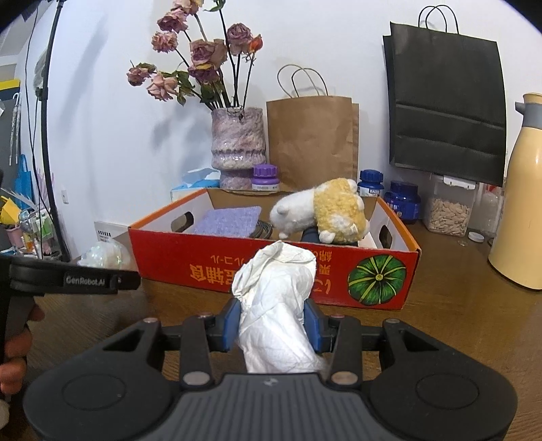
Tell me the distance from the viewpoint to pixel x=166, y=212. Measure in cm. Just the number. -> 34.9
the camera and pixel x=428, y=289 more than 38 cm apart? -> No
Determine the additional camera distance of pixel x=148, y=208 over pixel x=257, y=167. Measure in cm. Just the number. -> 34.4
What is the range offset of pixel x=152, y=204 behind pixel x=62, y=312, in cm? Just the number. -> 64.7
